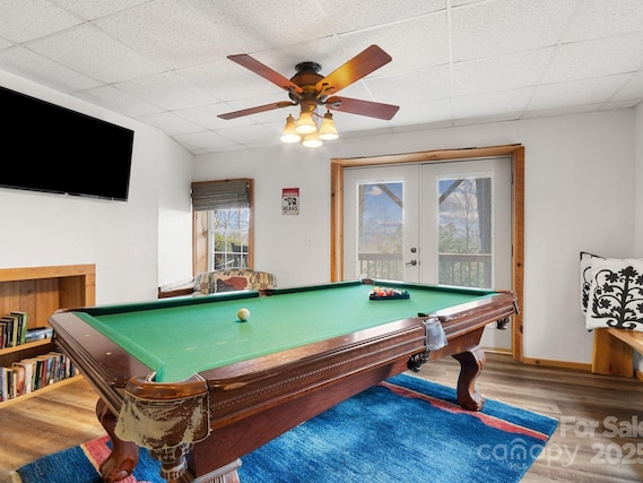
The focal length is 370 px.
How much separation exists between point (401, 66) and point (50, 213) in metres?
2.92

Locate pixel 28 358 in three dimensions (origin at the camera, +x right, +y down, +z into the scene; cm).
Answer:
(-237, 94, 294)

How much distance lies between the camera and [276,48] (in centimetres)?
227

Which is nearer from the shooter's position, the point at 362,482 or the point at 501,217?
the point at 362,482

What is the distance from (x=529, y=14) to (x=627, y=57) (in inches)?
39.0

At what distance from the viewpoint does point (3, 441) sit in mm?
2093

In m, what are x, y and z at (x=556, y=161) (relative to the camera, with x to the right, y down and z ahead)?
(2.24, -0.76, 3.56)

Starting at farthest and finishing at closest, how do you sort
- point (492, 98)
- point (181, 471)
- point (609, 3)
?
point (492, 98), point (609, 3), point (181, 471)

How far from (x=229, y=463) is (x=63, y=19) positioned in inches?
93.8

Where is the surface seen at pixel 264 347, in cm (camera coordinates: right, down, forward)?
(-18, 35, 120)

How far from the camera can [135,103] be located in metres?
3.25

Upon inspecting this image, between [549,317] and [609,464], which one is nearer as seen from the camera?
[609,464]

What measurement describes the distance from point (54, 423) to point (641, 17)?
413cm

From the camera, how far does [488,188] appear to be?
398 centimetres

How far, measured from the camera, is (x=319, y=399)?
4.23ft

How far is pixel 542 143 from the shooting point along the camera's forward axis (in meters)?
3.60

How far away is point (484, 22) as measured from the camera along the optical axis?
2036 mm

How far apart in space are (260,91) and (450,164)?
2.25 metres

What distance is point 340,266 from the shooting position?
4.43 m

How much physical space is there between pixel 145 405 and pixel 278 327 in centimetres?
76

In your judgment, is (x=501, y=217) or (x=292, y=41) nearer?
(x=292, y=41)

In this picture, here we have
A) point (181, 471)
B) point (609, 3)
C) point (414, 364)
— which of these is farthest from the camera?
point (609, 3)

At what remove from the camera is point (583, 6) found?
1891 millimetres
